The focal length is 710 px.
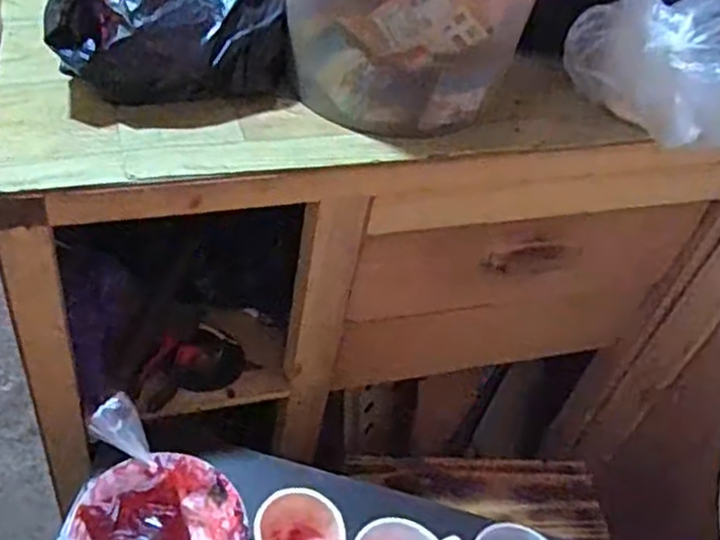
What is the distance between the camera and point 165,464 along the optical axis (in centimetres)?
65.6

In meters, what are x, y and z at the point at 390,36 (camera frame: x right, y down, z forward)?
(0.022, -0.194, 0.594)

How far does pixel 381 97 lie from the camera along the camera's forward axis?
646 mm

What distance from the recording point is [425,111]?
65.6cm

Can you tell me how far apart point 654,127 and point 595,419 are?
21.63 inches

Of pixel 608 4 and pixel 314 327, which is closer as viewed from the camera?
pixel 608 4

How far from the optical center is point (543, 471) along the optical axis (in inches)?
37.04

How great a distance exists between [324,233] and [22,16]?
44.2 cm

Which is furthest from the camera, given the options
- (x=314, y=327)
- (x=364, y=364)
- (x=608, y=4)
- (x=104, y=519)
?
(x=364, y=364)

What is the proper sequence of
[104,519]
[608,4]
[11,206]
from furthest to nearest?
[608,4] > [104,519] > [11,206]

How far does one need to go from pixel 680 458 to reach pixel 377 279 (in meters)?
0.522

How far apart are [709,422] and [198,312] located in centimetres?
65.0

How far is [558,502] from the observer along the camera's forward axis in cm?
92.3

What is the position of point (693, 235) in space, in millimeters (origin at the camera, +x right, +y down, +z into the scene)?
(382, -42, 898)

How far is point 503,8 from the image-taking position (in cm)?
62.6

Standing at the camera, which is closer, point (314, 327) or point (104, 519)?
point (104, 519)

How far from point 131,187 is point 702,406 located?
0.769 meters

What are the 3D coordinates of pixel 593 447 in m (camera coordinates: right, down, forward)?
(0.334, 0.259, 1.115)

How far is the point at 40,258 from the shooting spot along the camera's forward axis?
1.919 ft

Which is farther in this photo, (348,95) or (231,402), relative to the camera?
(231,402)

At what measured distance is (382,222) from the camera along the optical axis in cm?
69.8

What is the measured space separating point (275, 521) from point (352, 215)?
300mm

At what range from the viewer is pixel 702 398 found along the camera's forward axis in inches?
38.16
